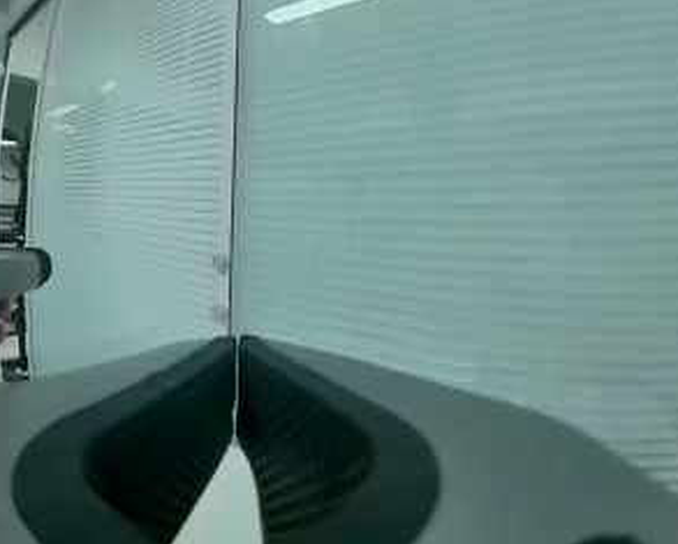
As for the spot at [3, 21] and the spot at [396, 174], the farther away is the spot at [3, 21].
Measured in 3D, the distance from the spot at [345, 348] to the spot at [102, 15] is 124.8cm.
From where the picture was taken, the spot at [93, 341] is about 90.7cm away.
Taking depth into account, the spot at [396, 174] and the spot at [327, 197] are 11.8cm apart.
From the viewpoint of this photo, the spot at [102, 15] is 77.0cm away.
From the lens, the spot at [327, 197] is about 56.3cm away.
